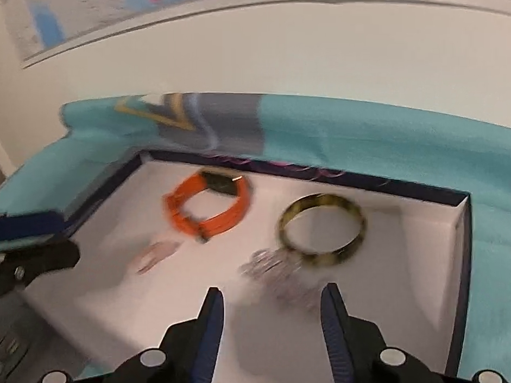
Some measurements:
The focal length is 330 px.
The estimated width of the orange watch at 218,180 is 66 mm.
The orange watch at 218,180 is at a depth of 270 mm.
